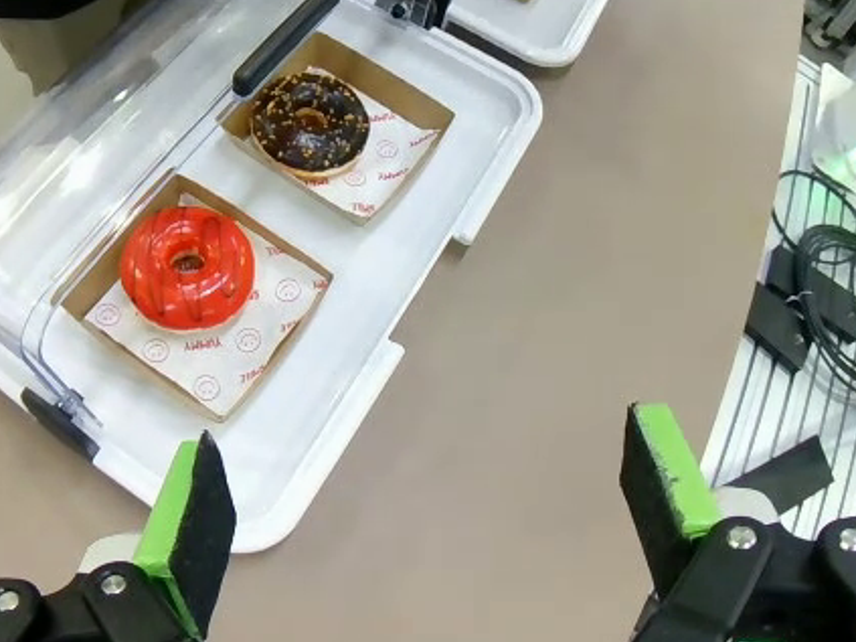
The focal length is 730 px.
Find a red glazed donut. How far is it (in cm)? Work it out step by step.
Pixel: (187, 258)
Edges: (120, 268), (253, 268)
Size in the image = 253 - 120 = 133 px
Physical size ≈ 9.1 cm
Distance from the camera = focal length * physical size / size in the image = 730 * 9.1 / 133 = 49.9 cm
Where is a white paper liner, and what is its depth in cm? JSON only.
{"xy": [213, 365], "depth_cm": 48.4}
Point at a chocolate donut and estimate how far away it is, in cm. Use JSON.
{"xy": [308, 116], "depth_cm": 56.9}
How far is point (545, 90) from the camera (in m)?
0.66
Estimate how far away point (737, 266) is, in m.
0.60
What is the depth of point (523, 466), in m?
0.49
